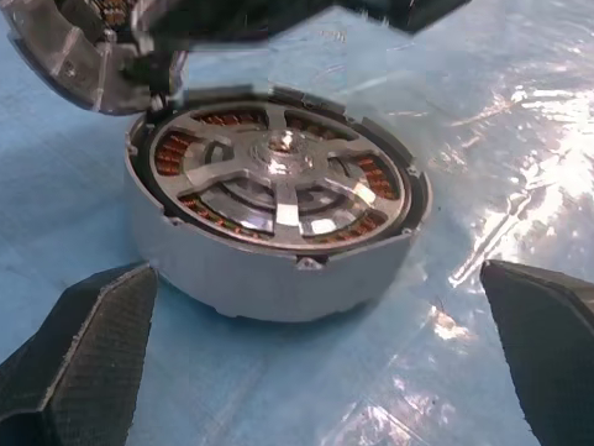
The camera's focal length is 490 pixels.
Input: Between pixel 476,398 and pixel 277,20, what's closest to the camera?
Output: Pixel 277,20 sits closer.
Input: Give me the range from the camera to pixel 573,242. No need to be exact.
Output: About 213 mm.
Input: At what distance from the camera does pixel 340,203 appear? No need to be exact.
Output: The depth is 138 mm.
Input: How far off is pixel 67,342 from whoever took this picture? No need to be exact.
Output: Close to 64 mm.
Input: Compare pixel 327,71 with pixel 25,257: which one is closer to the camera?
Output: The closer one is pixel 25,257.
